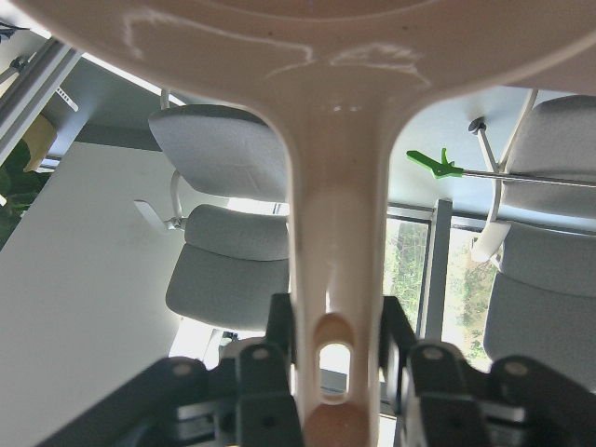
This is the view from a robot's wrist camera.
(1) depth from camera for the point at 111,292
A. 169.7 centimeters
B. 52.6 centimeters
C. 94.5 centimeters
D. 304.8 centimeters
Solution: A
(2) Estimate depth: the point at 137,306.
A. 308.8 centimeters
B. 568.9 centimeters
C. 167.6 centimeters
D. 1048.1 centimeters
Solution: C
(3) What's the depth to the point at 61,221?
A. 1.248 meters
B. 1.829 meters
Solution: B
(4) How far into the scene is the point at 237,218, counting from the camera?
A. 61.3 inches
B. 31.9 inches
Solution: A
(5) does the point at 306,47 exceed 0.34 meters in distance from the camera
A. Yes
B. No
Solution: B
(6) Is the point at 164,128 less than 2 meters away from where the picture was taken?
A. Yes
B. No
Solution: A
